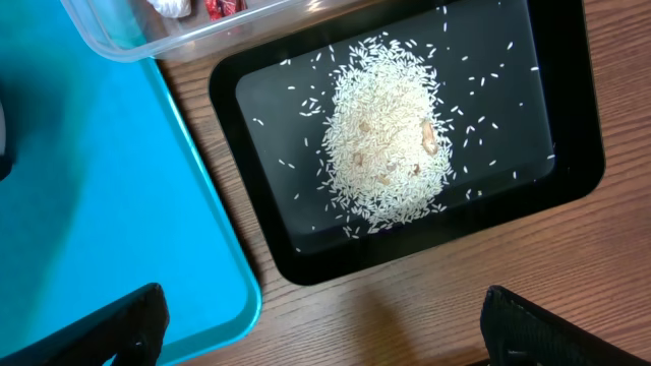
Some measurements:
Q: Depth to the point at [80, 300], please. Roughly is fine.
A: 30cm
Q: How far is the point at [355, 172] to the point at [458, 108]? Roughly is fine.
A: 10cm
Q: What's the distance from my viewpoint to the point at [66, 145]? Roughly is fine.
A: 27cm
